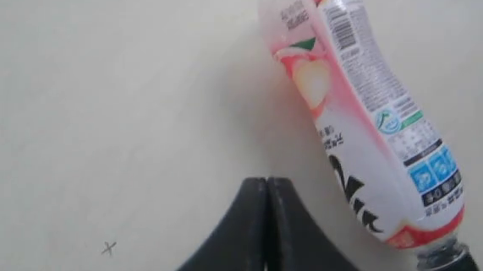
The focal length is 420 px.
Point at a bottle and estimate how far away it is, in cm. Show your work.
Pixel: (398, 176)
Edges: (328, 155), (420, 108)
Size in pixels = sqrt((420 - 328)^2 + (155 - 108)^2) = 103 px
True size: about 5.9 cm
Distance = focal length * true size / size in pixels = 420 * 5.9 / 103 = 24.1 cm
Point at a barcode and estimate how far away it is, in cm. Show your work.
Pixel: (340, 25)
Edges: (334, 7), (347, 46)
Size in pixels = sqrt((347 - 334)^2 + (46 - 7)^2) = 41 px
True size: about 2.4 cm
Distance = focal length * true size / size in pixels = 420 * 2.4 / 41 = 24.6 cm
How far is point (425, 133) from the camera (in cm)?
23.1
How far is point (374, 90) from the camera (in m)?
0.234
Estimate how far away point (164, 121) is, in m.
0.278
